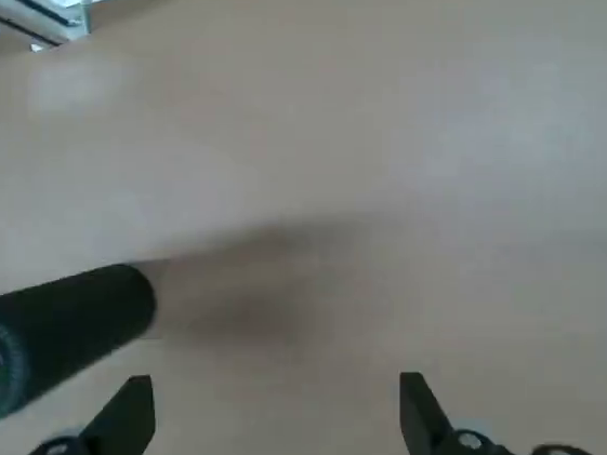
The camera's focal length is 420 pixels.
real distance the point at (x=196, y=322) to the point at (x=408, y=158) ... 11.8 in
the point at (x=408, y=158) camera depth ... 16.7 in
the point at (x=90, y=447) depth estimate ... 4.1 in
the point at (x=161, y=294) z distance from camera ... 19.3 in
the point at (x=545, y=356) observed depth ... 16.3 in
